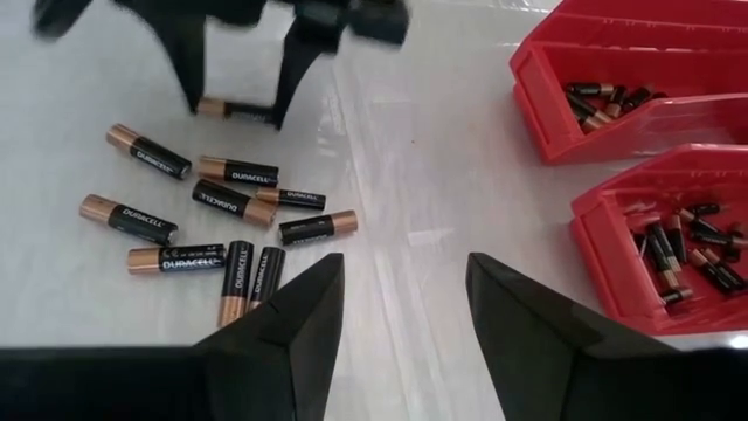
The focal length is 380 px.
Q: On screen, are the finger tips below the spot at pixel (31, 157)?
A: yes
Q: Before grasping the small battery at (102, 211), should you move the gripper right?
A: no
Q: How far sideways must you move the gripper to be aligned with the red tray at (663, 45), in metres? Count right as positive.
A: 0.25
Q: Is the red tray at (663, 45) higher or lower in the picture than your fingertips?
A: higher
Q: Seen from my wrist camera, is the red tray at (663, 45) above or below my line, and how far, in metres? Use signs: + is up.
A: 0.07
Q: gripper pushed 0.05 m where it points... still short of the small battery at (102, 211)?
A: yes
